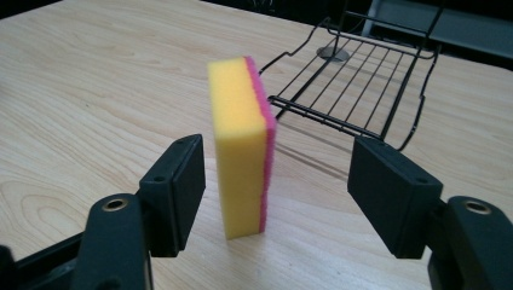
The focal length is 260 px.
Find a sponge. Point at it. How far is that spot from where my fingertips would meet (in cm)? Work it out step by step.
Where the fingertips would meet: at (276, 160), depth ≈ 11.2 cm
Sponge: at (245, 121), depth ≈ 12.5 cm
Forward = object depth - fingertip depth = 12.5 - 11.2 = 1.3 cm
Right of the fingertips ≈ -1.4 cm
Down from the fingertips ≈ -1.8 cm
Distance = √(forward² + right² + down²) = √(1.3² + (-1.4)² + (-1.8)²) = 2.6 cm
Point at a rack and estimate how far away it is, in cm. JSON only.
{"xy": [344, 91], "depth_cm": 33.3}
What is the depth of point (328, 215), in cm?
21.1
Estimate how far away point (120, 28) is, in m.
0.451
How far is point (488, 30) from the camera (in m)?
1.254
